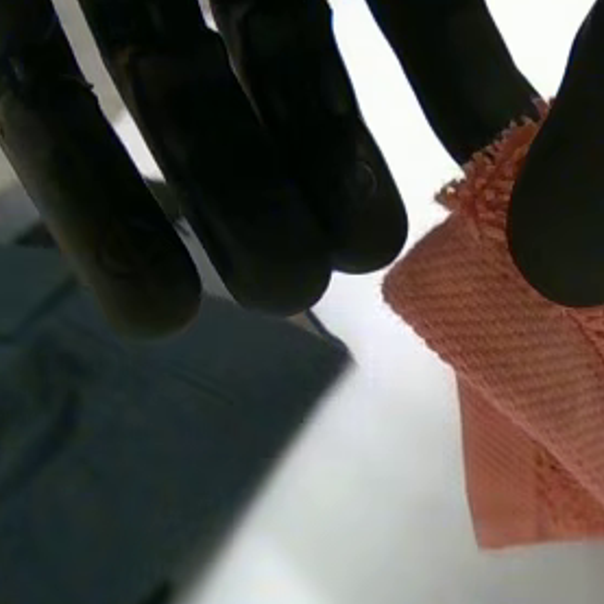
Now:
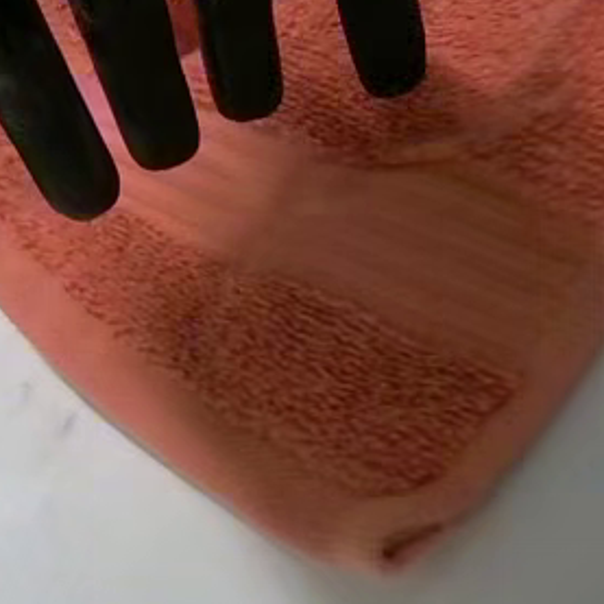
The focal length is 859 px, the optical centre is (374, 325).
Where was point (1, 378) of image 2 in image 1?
[410, 580]
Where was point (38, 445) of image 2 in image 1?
out of view
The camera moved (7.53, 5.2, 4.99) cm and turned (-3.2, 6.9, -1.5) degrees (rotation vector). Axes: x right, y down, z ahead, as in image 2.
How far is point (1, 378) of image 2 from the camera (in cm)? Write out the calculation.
Match in image 1: (410, 580)
Lens distortion: small
With the camera's turn undone = (410, 580) rotated by (3.2, -6.9, 1.5) degrees = (301, 529)
Disparity in x = 301 - 1 = 300 px
Pixels from centre = 301 - 374 = -73 px
Depth = (focal length * move right - pixels from centre * move ahead) / disparity = (859 * 7.53 - (-73) * 4.99) / 300 = (6468.27 - (-364.27)) / 300 = 6832.54 / 300 = 22.8 cm
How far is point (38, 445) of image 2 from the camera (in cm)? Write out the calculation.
Match in image 1: out of view, so can't triangulate
Estimated depth ~ 20.4 cm
